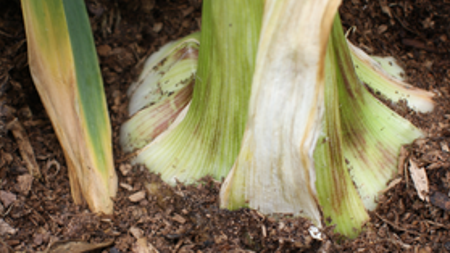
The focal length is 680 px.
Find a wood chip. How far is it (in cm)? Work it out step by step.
Position in the image: (25, 147)
Edges: (13, 120), (37, 178)
Size in pixels = sqrt((37 - 13)^2 + (178 - 120)^2) = 63 px
Physical size: about 2.6 cm
Distance from the camera = focal length * physical size / size in pixels = 680 * 2.6 / 63 = 28.1 cm
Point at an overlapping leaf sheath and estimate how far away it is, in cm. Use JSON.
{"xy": [287, 97], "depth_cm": 21.8}
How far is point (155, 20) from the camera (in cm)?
35.1
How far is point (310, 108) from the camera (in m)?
0.217
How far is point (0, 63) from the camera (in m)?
0.296
